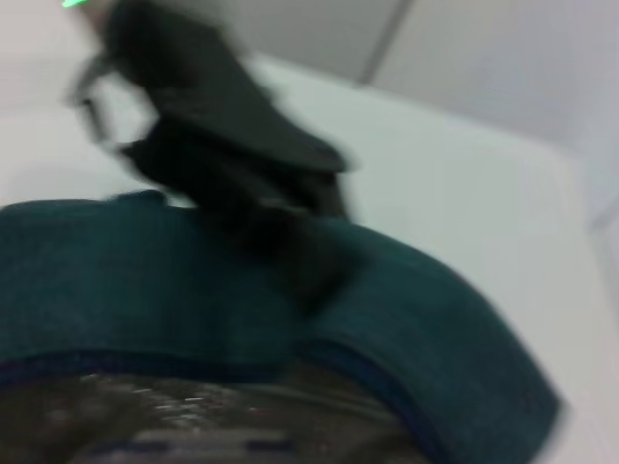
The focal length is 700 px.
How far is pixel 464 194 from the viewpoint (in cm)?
62.9

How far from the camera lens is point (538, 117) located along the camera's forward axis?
748mm

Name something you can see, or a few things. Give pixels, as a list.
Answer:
- bag [159,287]

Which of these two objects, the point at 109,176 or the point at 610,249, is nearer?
the point at 109,176

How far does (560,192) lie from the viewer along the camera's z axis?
2.233 feet

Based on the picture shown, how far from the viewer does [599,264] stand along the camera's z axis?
63.9cm

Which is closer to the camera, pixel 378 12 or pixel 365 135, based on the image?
pixel 365 135

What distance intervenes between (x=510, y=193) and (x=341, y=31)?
0.573 meters

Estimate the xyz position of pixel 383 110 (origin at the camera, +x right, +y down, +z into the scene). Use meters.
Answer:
(0.070, -0.115, 0.662)

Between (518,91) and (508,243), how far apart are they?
24.9 cm

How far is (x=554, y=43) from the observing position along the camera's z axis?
0.725 m

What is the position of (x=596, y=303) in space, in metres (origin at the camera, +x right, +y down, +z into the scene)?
(0.244, 0.061, 0.605)

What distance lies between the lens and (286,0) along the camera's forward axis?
1.123 metres

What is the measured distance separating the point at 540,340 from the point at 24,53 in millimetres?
469

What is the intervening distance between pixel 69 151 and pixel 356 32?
0.706 m

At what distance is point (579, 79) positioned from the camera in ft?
2.220

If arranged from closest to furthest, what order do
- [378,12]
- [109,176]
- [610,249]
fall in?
[109,176] → [610,249] → [378,12]

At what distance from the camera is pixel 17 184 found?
0.486 m
